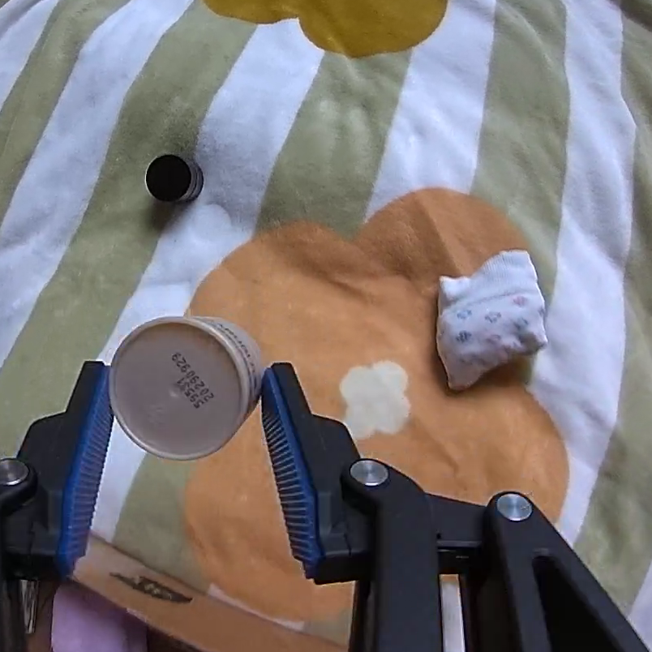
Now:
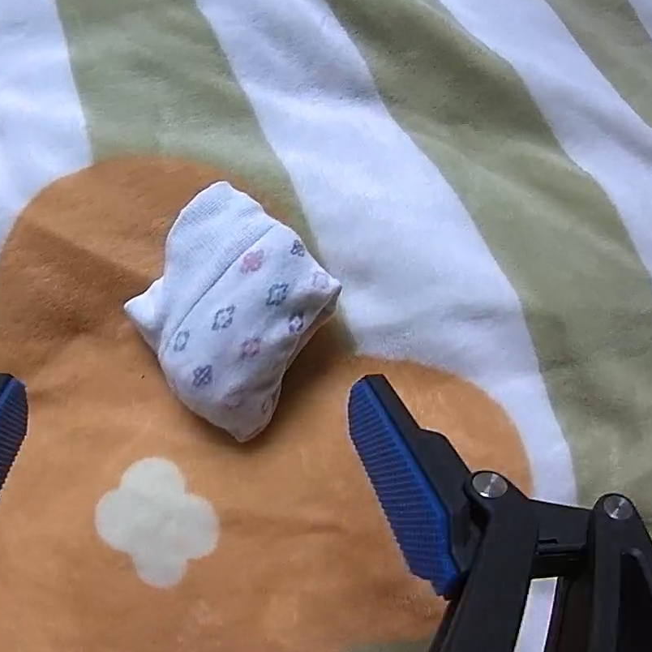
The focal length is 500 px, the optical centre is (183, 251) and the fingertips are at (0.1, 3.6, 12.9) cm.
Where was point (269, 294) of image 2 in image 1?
[518, 321]
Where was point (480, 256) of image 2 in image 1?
[613, 388]
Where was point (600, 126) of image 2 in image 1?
out of view
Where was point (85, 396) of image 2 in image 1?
[382, 310]
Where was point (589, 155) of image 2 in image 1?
out of view
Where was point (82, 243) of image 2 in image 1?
[439, 231]
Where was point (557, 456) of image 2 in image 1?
[573, 525]
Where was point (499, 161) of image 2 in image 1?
out of view
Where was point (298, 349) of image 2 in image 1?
[507, 359]
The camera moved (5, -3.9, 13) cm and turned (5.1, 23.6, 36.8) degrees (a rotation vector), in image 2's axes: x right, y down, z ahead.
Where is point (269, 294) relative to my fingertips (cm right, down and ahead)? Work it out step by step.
Same point in image 1: (518, 321)
Lens distortion: too large to triangulate
Depth by eye ~ 15.2 cm
Right of the camera = (x - centre x) * depth / focal length = (269 - 183) * 15.2 / 500 = 2.6 cm
Down from the camera = (y - centre y) * depth / focal length = (294 - 251) * 15.2 / 500 = 1.3 cm
From the fingertips = (right, down, depth) - fingertips = (2.6, 1.3, 15.2) - (0.1, 3.6, 12.9) = (2.5, -2.3, 2.3) cm
If I closed now, would that point be between the fingertips? no
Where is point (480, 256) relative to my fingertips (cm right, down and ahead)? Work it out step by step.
Same point in image 1: (613, 388)
Lens distortion: too large to triangulate
Depth by eye ~ 16.9 cm
Right of the camera ~ 11.5 cm
Down from the camera ~ 0.2 cm
From the fingertips = (right, down, depth) - fingertips = (11.5, 0.2, 16.9) - (0.1, 3.6, 12.9) = (11.4, -3.4, 4.0) cm
If I closed now, would that point be between the fingertips? no
